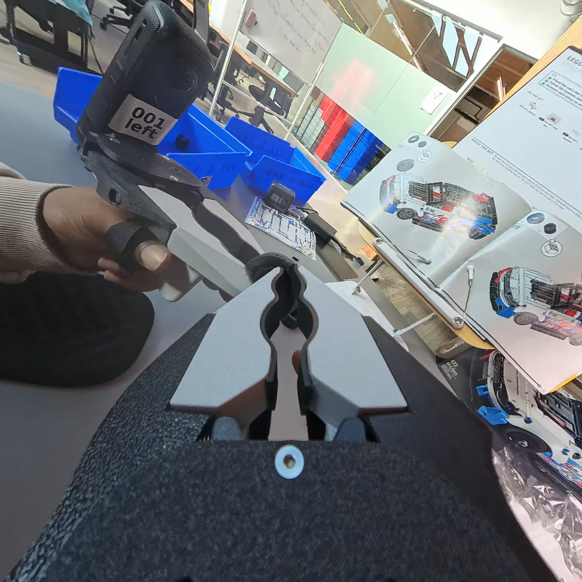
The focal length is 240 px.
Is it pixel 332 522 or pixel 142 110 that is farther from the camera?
pixel 142 110

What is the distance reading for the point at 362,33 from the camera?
4118 mm

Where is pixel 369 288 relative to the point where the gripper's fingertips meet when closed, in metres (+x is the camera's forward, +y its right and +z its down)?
(0.548, 0.226, 0.007)

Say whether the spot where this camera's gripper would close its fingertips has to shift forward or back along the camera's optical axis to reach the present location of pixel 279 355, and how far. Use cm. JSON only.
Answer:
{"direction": "forward", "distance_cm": 22.3}

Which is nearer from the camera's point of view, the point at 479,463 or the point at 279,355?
the point at 479,463

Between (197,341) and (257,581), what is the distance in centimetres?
6.0

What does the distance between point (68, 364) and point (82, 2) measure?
8.987 feet

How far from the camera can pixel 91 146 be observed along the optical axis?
0.16 meters

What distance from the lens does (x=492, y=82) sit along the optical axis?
3958 millimetres

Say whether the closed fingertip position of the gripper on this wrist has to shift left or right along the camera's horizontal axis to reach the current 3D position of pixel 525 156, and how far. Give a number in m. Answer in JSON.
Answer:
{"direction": "right", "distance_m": 0.393}

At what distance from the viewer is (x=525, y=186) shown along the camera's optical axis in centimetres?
40.4

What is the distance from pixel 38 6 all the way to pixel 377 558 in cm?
300.3

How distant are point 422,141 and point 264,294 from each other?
0.53 meters

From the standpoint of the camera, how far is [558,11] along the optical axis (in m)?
2.46

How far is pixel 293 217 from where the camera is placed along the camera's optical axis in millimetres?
730

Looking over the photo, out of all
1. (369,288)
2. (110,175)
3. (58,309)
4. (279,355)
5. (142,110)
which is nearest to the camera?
(110,175)

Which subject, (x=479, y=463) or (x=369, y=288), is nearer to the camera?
(x=479, y=463)

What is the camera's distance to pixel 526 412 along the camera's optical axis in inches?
18.66

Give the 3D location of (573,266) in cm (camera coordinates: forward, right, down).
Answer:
(36.3, 41.9, -3.7)

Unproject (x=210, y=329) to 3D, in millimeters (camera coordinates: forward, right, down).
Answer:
(88, -29, 14)

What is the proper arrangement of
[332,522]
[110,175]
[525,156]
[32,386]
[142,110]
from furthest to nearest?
[525,156], [32,386], [142,110], [110,175], [332,522]

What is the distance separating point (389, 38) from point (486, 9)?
1.42 metres

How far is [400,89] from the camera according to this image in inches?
145.56

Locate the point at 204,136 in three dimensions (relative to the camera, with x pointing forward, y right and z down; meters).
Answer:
(0.623, -0.221, -0.394)

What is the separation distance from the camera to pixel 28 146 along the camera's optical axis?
0.38 meters

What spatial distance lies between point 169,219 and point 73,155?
0.45 m

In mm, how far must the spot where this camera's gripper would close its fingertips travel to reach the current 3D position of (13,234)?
201
